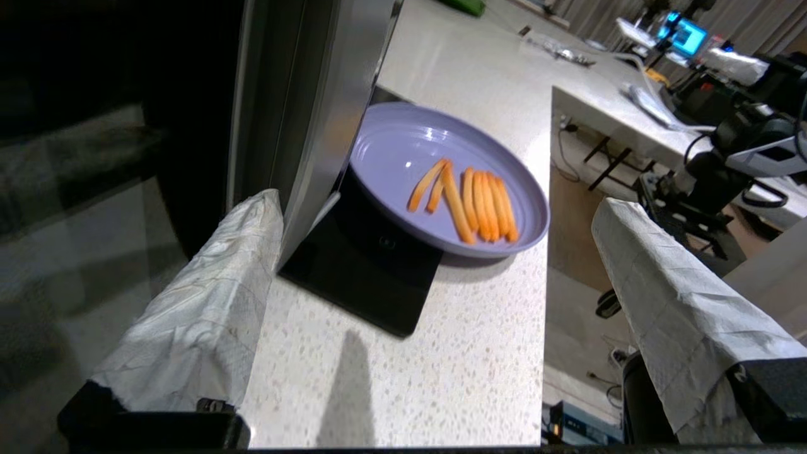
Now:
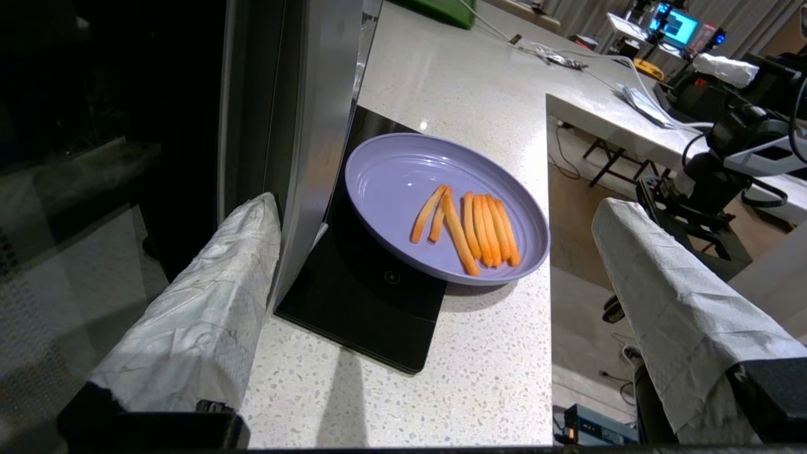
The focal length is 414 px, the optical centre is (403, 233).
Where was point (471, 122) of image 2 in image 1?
[476, 104]
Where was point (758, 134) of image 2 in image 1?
[763, 133]
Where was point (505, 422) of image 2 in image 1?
[494, 393]
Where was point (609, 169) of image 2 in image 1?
[609, 174]
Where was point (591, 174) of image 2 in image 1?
[590, 178]
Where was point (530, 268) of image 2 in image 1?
[528, 243]
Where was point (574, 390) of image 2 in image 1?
[560, 389]
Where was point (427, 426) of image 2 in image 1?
[413, 390]
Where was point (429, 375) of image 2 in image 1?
[418, 341]
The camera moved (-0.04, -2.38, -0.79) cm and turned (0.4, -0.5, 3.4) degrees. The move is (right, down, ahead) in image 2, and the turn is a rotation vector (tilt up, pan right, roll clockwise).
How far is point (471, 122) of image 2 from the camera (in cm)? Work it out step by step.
Match in image 1: (476, 104)
Lens distortion: small
Corrected for the turn = (476, 104) rotated by (-0.4, 0.5, -3.4) degrees = (472, 103)
Parallax in y = 103 - 122 = -19 px
Pixels from centre = 103 - 233 = -130 px
Depth = (focal length * move down - pixels from centre * move ahead) / parallax = (414 * (-2.38) - (-130) * (-0.79)) / (-19) = (-985.32 - 102.7) / (-19) = -1088.02 / (-19) = 57.3 cm
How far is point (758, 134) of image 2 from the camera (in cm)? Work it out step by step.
Match in image 1: (763, 133)
Lens distortion: small
Corrected for the turn = (763, 133) rotated by (-0.4, 0.5, -3.4) degrees = (762, 114)
Parallax in y = 114 - 134 = -20 px
Pixels from centre = 114 - 233 = -119 px
Depth = (focal length * move down - pixels from centre * move ahead) / parallax = (414 * (-2.38) - (-119) * (-0.79)) / (-20) = (-985.32 - 94.01) / (-20) = -1079.33 / (-20) = 54.0 cm
